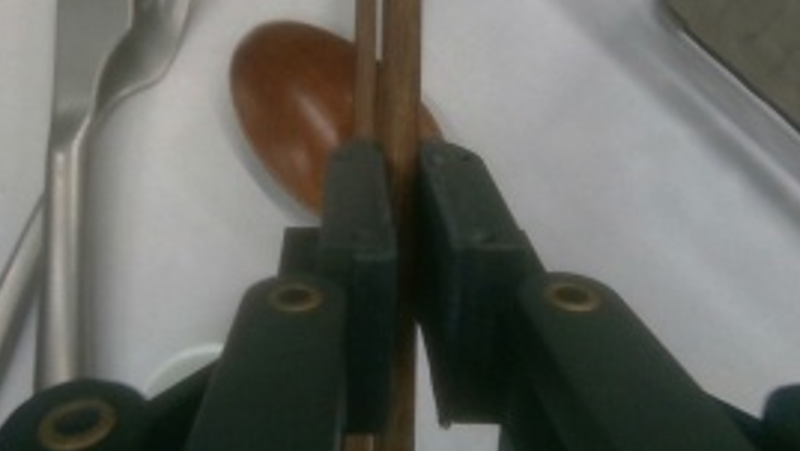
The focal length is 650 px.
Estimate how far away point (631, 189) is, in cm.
17.5
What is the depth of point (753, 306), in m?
0.167
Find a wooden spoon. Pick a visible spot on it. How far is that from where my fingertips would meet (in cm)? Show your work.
Where the fingertips would meet: at (391, 185), depth ≈ 11.2 cm
Wooden spoon: at (294, 61), depth ≈ 16.2 cm
Forward = object depth − fingertip depth = 16.2 − 11.2 = 5.0 cm
Right of the fingertips ≈ -2.0 cm
Down from the fingertips ≈ -2.8 cm
Distance = √(forward² + right² + down²) = √(5.0² + (-2.0)² + (-2.8)²) = 6.1 cm
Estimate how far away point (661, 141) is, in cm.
17.9
